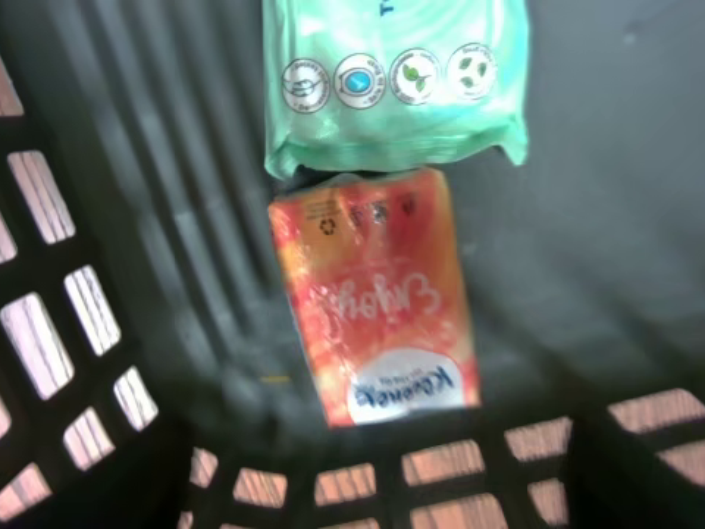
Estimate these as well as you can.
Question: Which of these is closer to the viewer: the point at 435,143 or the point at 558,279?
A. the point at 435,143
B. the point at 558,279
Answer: A

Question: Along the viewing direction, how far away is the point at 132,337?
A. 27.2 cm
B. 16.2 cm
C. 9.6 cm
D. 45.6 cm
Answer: B

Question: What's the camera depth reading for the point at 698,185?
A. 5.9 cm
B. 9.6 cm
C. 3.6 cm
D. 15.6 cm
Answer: D

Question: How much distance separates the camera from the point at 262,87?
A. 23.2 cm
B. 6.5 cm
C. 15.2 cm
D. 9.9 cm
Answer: C

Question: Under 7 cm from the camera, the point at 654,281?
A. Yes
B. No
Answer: B

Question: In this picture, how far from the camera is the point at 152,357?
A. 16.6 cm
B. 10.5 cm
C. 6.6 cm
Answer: A

